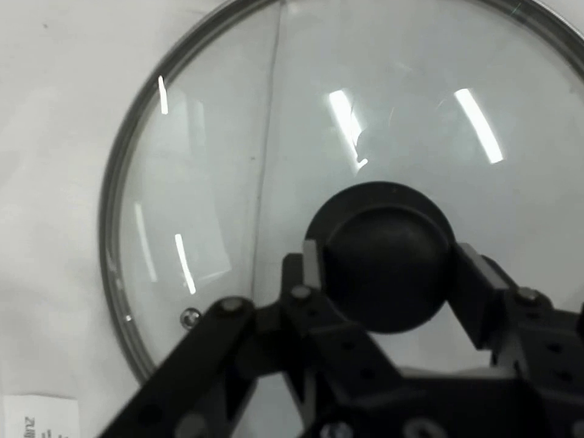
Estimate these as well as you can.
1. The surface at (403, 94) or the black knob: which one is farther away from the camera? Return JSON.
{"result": "surface at (403, 94)"}
